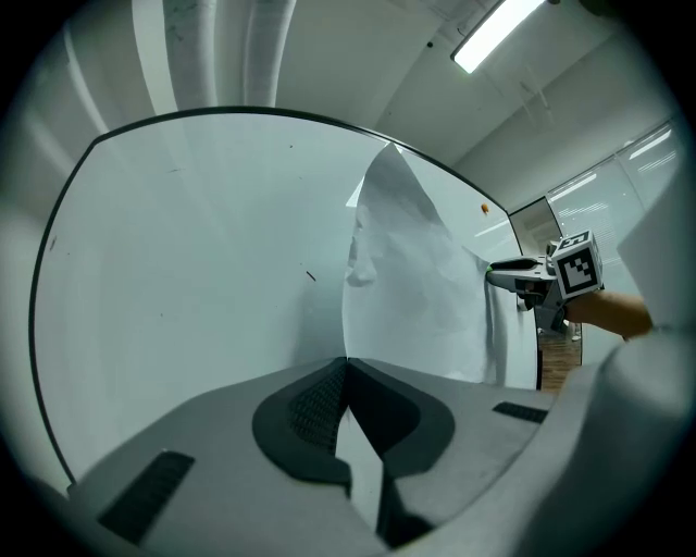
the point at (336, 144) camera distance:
19 centimeters.
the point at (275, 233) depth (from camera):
14 centimeters.
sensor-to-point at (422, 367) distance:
17 centimeters.
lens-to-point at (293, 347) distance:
12 centimeters.
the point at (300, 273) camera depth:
14 centimeters.
